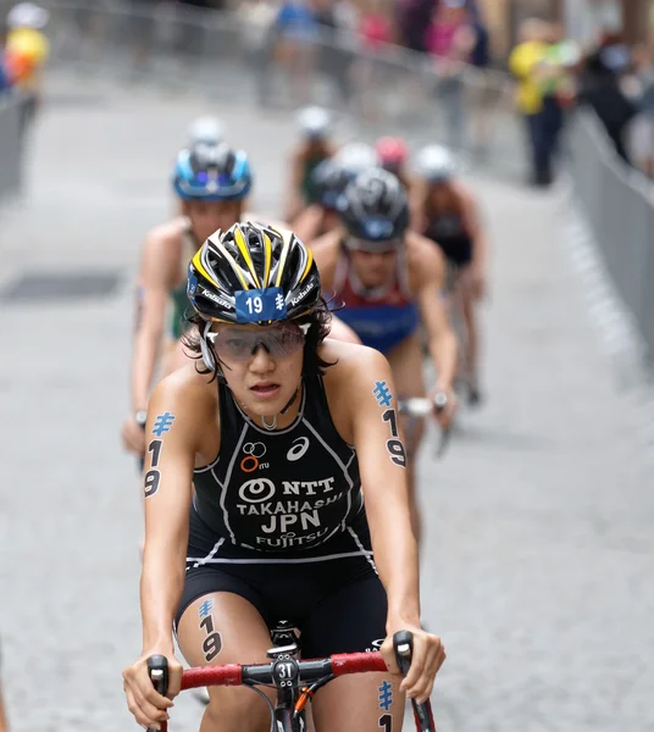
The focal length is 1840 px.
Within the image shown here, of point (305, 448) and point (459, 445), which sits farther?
point (459, 445)

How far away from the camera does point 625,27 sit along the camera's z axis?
2844cm

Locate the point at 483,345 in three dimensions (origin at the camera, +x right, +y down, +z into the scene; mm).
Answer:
(1457, -187, 17078)

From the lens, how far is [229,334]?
14.8ft

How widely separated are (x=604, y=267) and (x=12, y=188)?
10398 millimetres

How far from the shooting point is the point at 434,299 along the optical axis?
27.6ft

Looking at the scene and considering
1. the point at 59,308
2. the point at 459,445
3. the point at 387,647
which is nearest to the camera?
the point at 387,647

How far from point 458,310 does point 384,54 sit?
16.4 meters

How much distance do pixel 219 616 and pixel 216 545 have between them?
36cm

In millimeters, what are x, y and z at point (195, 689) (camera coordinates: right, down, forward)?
(-484, 1195, 6781)

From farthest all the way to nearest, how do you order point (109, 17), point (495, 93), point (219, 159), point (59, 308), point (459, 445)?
point (109, 17) > point (495, 93) > point (59, 308) > point (459, 445) > point (219, 159)

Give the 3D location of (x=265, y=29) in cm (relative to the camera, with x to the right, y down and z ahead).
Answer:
(-110, -601, 3288)

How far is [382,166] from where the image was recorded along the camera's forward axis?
1345cm

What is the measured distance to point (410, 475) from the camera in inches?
321

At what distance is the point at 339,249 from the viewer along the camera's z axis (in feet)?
27.2

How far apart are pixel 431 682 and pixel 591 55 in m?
19.9

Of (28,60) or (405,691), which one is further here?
(28,60)

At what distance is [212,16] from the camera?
3641 cm

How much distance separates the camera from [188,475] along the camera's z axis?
4582 mm

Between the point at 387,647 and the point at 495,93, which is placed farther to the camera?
the point at 495,93

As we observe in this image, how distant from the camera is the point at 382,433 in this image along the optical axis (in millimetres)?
4656

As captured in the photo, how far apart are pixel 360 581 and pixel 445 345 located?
3.38 meters

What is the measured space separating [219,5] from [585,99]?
53.6 feet
